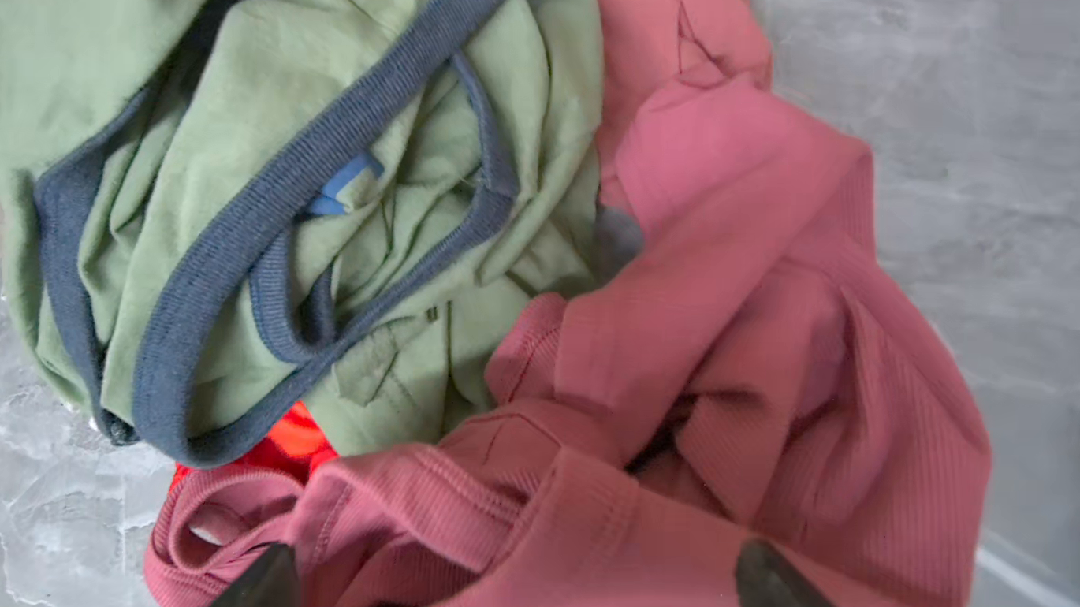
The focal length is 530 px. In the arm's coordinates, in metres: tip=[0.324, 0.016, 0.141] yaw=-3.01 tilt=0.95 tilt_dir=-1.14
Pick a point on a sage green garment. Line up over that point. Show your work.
Sage green garment: pixel (85, 7)
Where the gripper would land: (639, 546)
Offset right in the picture ≈ -0.109 m
Offset up in the picture ≈ 0.132 m
Picture right, in the arm's axes = (cos(yaw), sin(yaw)) = (cos(-3.01), sin(-3.01)) = (-0.991, -0.131)
Picture up, in the arm's axes = (-sin(yaw), cos(yaw)) = (0.131, -0.991)
Move = offset right × picture right + offset up × picture up = -0.109 × (-0.991, -0.131) + 0.132 × (0.131, -0.991) = (0.125, -0.117) m
Target = tip + move = (0.324, 0.016) + (0.125, -0.117) = (0.449, -0.101) m
Distance to move = √(0.125² + (-0.117)²) = 0.171 m
Lined up before moving (within 0.02 m)? 0.171 ≥ 0.02, so no
